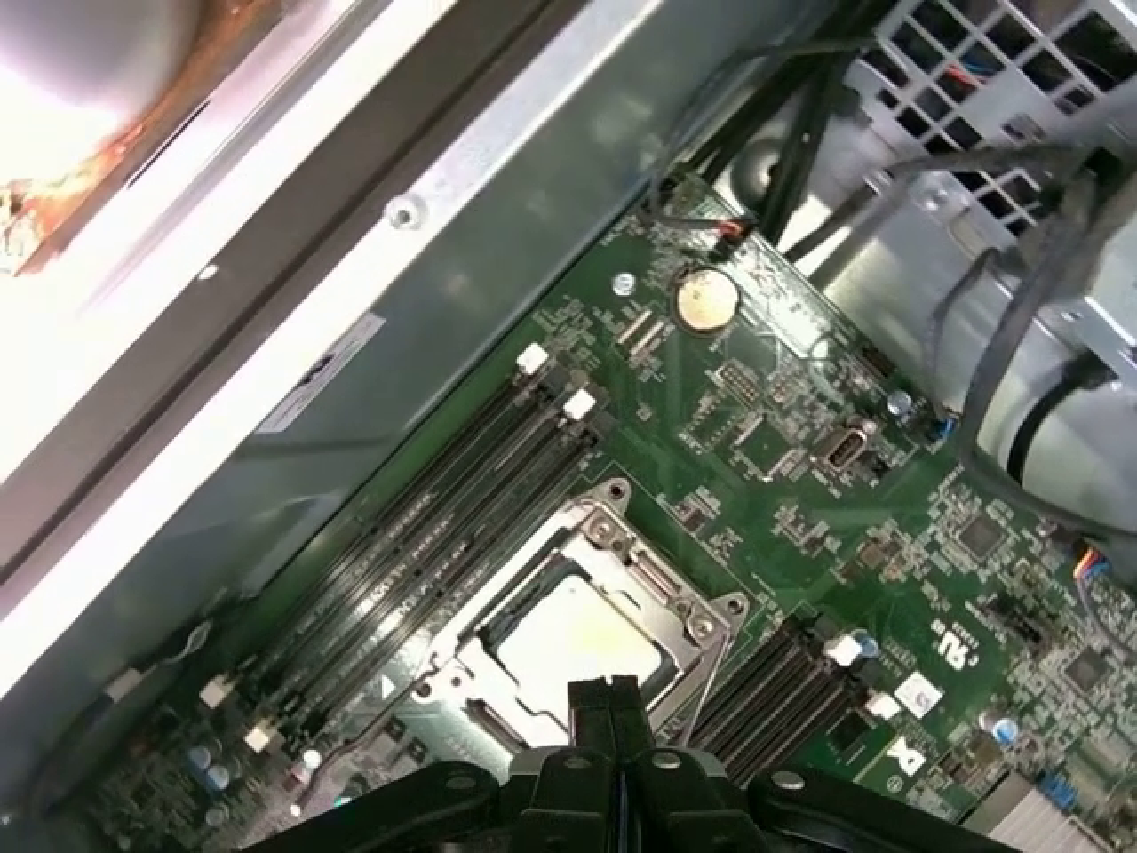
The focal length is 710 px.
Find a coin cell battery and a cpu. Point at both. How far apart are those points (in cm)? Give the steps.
Coin cell battery: at (706, 299), depth ≈ 23.1 cm
Cpu: at (578, 642), depth ≈ 23.0 cm
Offset in the image plane ≈ 12.0 cm
Depth offset = 23.1 − 23.0 = 0.1 cm
Straight-line distance = √(offset in the image plane² + depth offset²) = √(12.0² + 0.1²) = 12.0 cm
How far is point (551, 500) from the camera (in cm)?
23.7
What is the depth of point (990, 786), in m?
0.24
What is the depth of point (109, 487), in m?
0.09
